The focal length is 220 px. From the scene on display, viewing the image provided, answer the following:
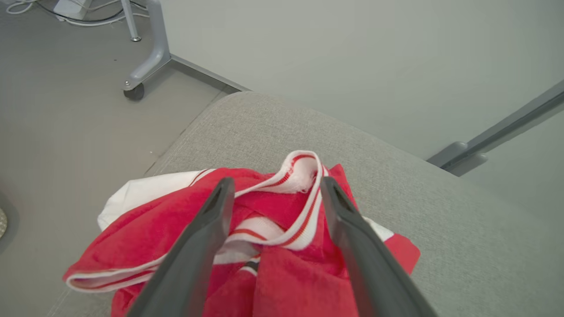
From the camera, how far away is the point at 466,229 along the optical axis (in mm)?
273

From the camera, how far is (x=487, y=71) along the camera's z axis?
1.472ft

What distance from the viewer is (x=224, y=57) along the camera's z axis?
66.2 centimetres

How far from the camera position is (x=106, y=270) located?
0.120 m

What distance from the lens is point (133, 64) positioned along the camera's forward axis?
771 millimetres

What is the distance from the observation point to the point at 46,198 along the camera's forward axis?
0.502 m

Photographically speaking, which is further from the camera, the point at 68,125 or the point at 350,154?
the point at 68,125

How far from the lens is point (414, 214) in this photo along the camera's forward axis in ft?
0.865

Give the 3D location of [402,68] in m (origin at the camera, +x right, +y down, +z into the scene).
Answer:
(0.285, -0.238, 0.508)

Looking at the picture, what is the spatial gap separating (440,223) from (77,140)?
0.854 meters

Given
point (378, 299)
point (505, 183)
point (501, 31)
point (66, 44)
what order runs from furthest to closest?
point (66, 44) → point (505, 183) → point (501, 31) → point (378, 299)

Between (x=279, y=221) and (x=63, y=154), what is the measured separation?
73.3 centimetres

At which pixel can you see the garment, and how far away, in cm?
(273,246), 12.3 cm

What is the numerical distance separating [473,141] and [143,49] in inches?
45.60

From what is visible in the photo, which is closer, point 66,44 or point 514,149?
point 514,149

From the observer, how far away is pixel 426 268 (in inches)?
8.89

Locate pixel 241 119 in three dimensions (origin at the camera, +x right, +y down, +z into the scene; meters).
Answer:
(-0.056, -0.065, 0.293)

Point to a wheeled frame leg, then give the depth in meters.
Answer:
(137,85), 0.659 meters

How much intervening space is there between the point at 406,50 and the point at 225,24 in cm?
46.2
